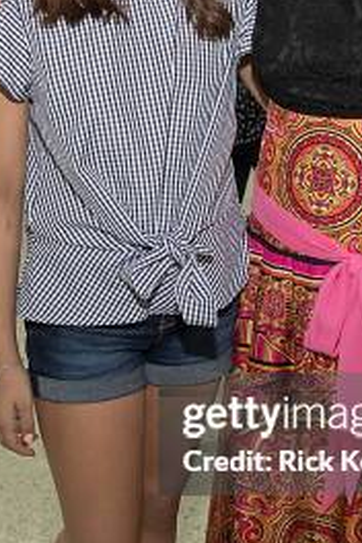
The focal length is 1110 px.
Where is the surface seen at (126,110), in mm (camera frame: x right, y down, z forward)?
(-64, -191, 1317)

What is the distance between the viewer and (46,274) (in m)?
1.38

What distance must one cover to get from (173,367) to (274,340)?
14cm

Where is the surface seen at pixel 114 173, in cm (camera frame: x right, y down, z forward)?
(-8, -12, 134)

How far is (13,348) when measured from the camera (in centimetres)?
143

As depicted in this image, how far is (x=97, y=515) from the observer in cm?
146

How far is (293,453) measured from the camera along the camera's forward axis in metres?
1.49

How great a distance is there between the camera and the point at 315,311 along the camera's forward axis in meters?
1.39

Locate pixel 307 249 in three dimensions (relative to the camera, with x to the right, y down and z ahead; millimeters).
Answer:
(161, -27, 1404)

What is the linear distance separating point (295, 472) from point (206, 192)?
0.40m

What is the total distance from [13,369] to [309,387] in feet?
1.26

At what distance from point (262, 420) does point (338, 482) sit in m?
0.13

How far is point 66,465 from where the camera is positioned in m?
1.44

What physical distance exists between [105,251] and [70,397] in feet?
0.62

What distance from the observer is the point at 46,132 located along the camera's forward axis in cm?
133

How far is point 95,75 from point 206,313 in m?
0.32

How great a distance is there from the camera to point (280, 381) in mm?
1481

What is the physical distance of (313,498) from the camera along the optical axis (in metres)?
1.47
